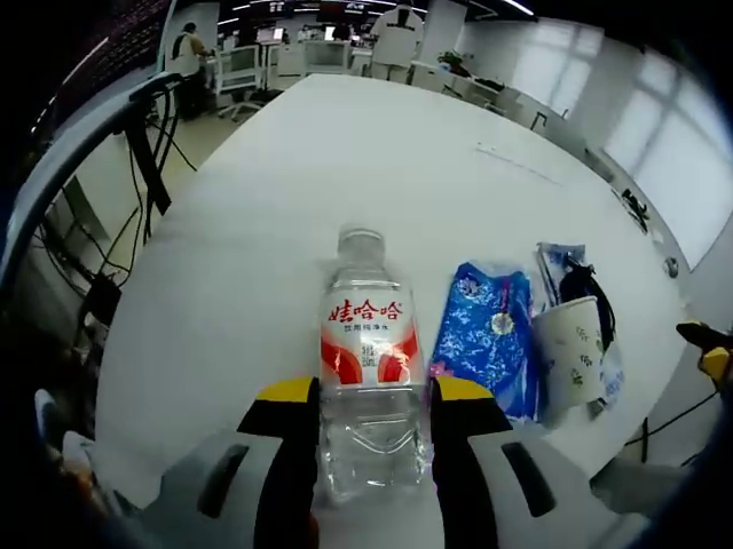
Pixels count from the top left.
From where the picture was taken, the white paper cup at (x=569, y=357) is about 0.13 meters away.
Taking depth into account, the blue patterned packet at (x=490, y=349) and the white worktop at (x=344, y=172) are 0.24 meters apart.
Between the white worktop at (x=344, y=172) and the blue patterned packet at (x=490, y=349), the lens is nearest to the blue patterned packet.
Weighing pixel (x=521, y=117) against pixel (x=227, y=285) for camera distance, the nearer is pixel (x=227, y=285).
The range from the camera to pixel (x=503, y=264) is 0.23 meters.
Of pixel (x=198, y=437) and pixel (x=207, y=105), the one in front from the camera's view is pixel (x=198, y=437).
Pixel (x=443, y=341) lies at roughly 0.17 meters from the camera.
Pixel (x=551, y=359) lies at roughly 0.14 meters from the camera.
